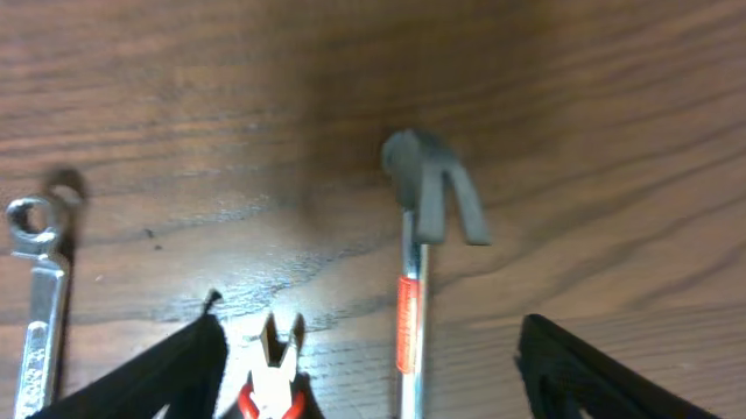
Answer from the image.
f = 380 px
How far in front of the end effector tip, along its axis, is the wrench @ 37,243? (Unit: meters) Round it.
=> Moving straight along its axis, the tool tip reaches the level of the wrench @ 37,243 after 0.05m.
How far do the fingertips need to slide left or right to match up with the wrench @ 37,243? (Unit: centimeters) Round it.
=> The lateral shift required before the jaws line up with the wrench @ 37,243 is 12cm to the left.
